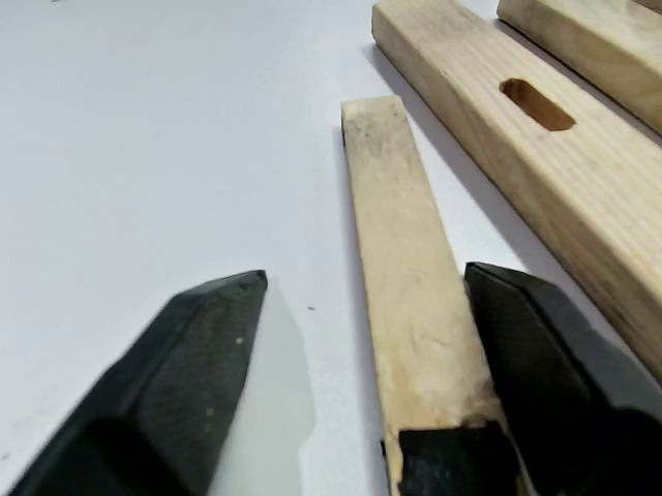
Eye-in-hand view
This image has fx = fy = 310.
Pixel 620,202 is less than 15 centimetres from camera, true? Yes.
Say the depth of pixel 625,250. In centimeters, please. 8.4 centimetres.
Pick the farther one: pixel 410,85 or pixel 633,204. Pixel 410,85.
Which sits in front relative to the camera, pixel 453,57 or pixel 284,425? Pixel 284,425.
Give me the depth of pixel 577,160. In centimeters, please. 10.4 centimetres.
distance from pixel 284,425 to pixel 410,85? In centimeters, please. 17.6 centimetres.
